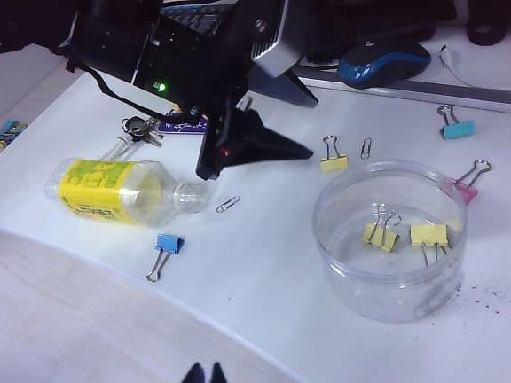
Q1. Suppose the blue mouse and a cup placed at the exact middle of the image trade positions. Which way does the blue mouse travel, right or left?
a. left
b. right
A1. a

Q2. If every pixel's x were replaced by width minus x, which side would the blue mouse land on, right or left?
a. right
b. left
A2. b

